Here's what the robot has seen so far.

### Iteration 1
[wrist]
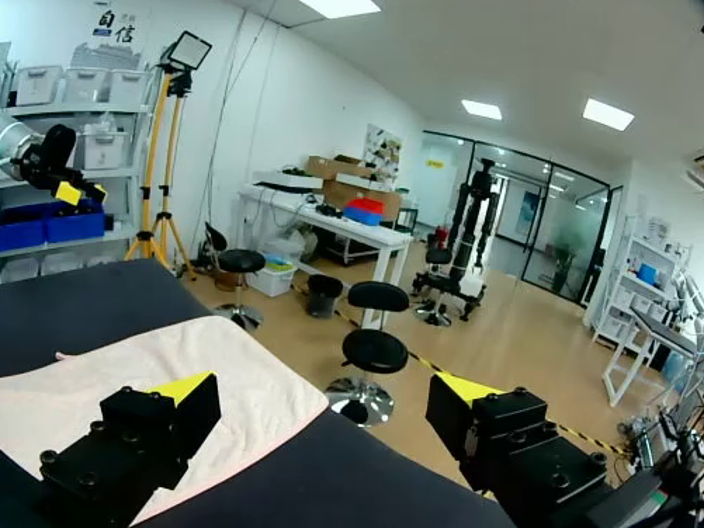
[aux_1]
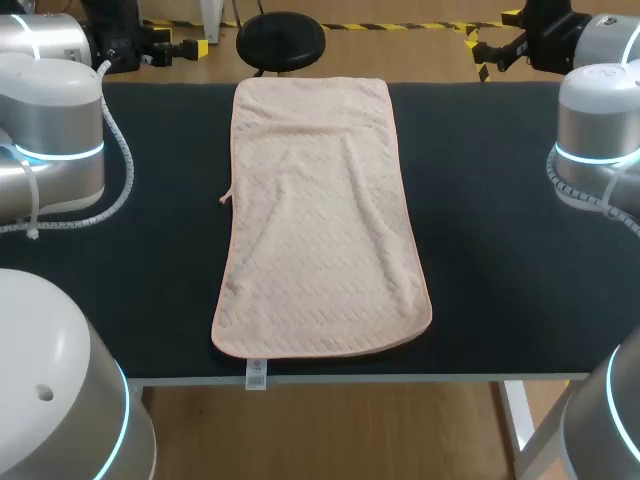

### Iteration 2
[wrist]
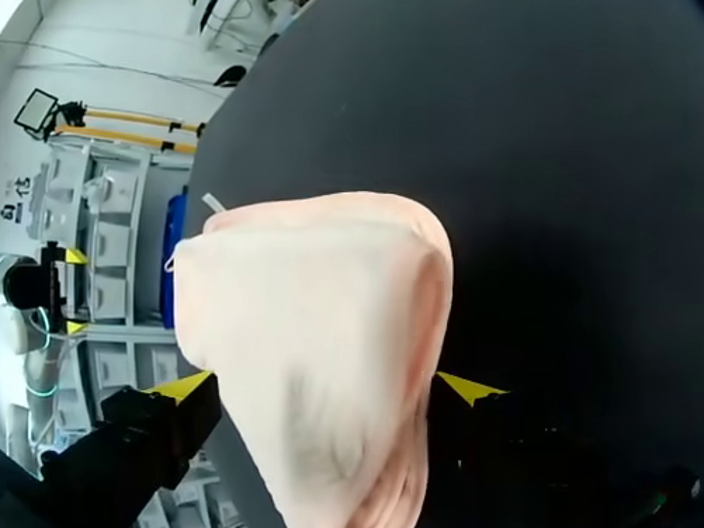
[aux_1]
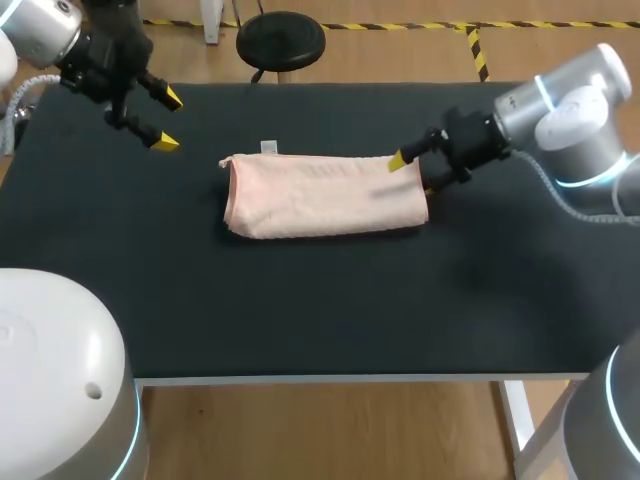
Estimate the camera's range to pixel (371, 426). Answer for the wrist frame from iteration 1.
1.26 m

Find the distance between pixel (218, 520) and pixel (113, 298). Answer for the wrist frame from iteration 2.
2.32 m

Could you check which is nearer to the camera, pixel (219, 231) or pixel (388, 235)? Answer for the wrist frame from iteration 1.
Pixel (388, 235)

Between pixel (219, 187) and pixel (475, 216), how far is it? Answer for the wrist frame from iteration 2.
0.40 m

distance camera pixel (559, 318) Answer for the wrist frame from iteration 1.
3.23 m

